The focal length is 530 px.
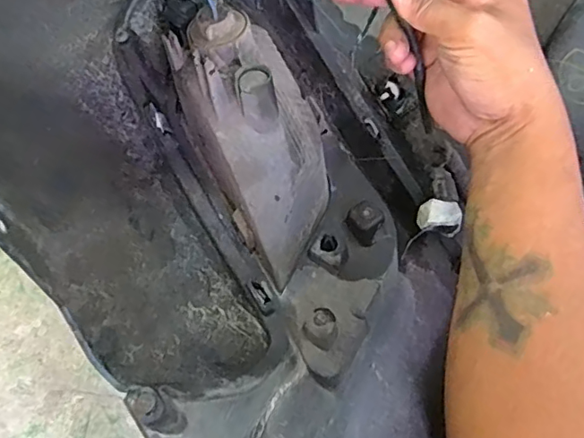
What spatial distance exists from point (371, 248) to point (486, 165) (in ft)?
0.356

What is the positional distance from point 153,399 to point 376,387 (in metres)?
0.215

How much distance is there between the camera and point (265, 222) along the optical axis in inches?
13.68

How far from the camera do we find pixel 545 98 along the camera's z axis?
0.312 meters

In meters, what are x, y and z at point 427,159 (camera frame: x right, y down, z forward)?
(0.118, -0.052, 0.466)

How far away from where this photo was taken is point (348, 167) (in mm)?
417

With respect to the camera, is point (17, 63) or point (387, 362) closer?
point (17, 63)

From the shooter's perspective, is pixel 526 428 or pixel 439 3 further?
pixel 439 3

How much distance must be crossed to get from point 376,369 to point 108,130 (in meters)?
0.270

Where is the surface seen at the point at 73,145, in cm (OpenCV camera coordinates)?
(-14.0, -4.7, 33.1)

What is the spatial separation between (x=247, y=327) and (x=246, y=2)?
0.828 feet

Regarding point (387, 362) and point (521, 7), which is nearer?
point (521, 7)

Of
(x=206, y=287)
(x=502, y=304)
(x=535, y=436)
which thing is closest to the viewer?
(x=535, y=436)

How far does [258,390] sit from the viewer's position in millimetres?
336

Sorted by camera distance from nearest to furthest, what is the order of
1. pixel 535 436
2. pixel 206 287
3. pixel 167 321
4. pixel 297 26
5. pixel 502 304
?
1. pixel 535 436
2. pixel 502 304
3. pixel 167 321
4. pixel 206 287
5. pixel 297 26

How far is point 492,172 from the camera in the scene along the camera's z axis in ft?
1.086

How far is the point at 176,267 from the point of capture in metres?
0.355

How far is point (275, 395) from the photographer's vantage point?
349 mm

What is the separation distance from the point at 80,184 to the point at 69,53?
0.091 m

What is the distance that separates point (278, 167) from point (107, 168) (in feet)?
0.374

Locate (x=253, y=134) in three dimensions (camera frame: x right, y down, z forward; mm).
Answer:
(-24, -52, 322)

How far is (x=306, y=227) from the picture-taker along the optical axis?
1.265 ft

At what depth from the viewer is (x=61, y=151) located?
0.322m
